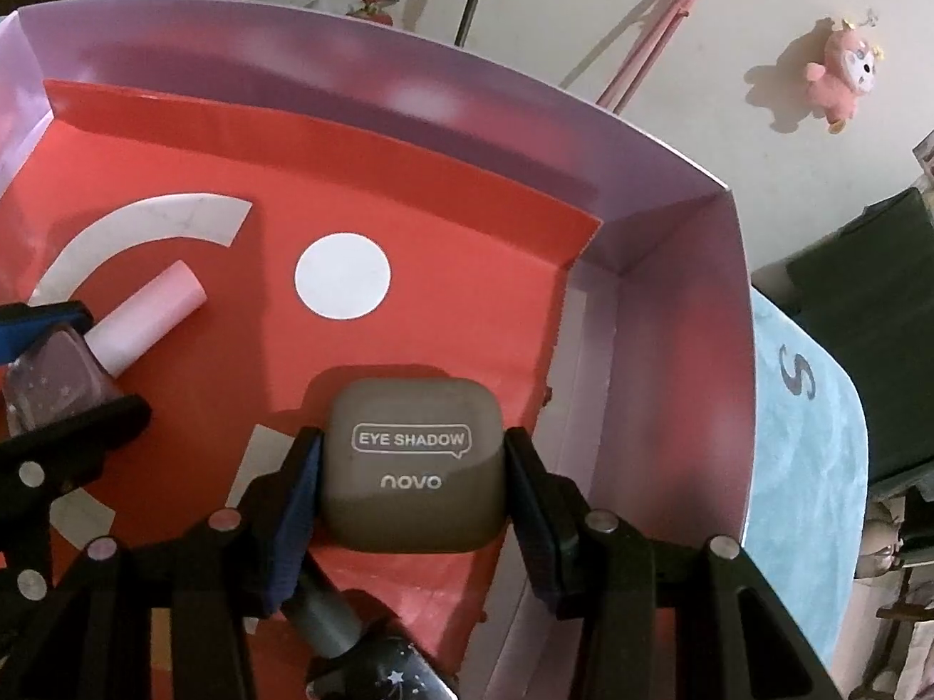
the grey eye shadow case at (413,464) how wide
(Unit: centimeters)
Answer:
Something like 4.6 centimeters.
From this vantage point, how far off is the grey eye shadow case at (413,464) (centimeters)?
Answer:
It's 10.5 centimeters away.
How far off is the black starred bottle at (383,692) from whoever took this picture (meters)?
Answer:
That's 0.085 meters.
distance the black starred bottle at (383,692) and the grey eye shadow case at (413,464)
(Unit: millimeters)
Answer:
Somewhere around 66 millimeters.
